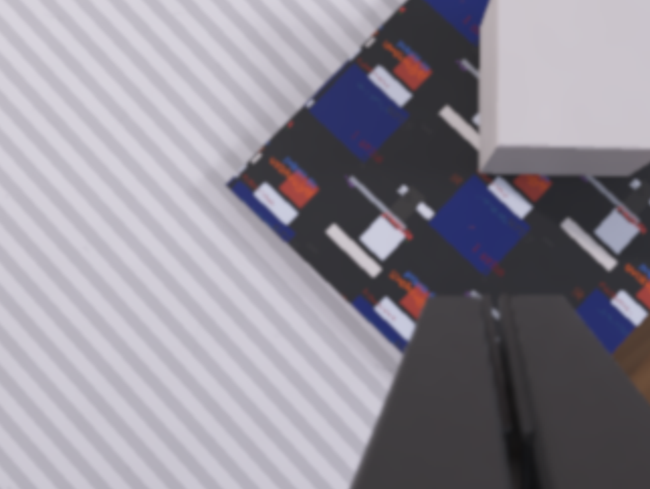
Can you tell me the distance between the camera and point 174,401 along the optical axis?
319 mm

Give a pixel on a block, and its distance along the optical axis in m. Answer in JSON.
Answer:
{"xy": [574, 77], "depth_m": 0.267}

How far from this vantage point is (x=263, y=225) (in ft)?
1.059

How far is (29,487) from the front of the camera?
0.319 meters

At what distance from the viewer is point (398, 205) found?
1.023ft

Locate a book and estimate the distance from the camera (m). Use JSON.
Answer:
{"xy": [588, 239], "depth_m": 0.308}

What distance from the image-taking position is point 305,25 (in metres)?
0.328

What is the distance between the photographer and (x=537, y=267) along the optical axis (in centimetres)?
30.8

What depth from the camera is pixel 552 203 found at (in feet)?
1.017

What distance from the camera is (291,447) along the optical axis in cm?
31.6
